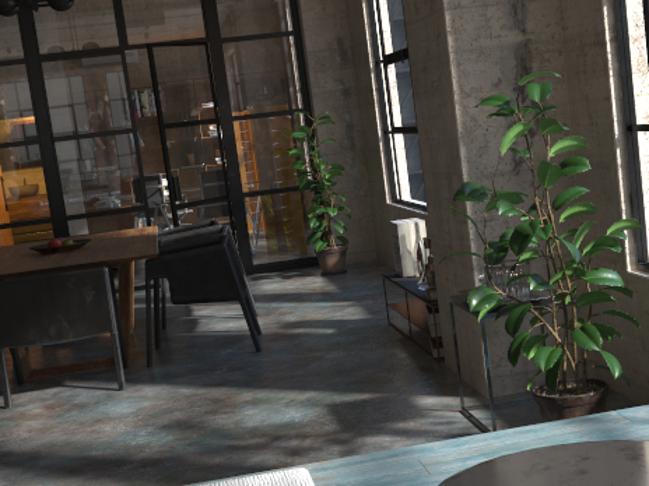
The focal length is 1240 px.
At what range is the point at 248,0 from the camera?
40.3 ft

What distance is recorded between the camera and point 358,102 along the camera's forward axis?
1219 cm

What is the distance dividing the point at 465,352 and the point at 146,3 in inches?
268

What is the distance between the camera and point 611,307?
5791mm

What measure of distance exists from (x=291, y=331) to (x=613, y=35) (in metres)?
4.02

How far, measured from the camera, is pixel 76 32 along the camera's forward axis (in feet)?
39.7

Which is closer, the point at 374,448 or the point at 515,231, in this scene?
the point at 515,231

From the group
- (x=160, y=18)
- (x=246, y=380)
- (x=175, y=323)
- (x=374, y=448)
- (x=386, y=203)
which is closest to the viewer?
(x=374, y=448)

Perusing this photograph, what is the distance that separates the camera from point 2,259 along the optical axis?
8.85 metres

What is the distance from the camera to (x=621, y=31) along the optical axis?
17.7 ft

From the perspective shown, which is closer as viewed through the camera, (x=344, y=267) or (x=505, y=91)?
(x=505, y=91)

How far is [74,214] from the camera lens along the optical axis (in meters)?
12.2

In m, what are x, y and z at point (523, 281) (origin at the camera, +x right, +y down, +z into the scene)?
(0.87, 0.17, 5.36)

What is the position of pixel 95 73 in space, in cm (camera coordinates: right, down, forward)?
(-216, -161, 1214)

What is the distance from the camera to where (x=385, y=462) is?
3608 mm

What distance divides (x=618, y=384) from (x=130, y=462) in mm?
2327

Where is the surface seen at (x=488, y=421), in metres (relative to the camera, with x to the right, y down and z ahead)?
(0.76, 0.82, 5.66)

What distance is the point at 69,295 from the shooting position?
7531 mm

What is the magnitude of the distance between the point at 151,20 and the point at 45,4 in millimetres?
2640

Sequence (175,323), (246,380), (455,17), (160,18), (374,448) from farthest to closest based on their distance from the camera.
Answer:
(160,18)
(175,323)
(246,380)
(455,17)
(374,448)

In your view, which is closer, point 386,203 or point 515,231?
point 515,231

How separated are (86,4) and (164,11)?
72 cm

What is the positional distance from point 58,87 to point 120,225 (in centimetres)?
143
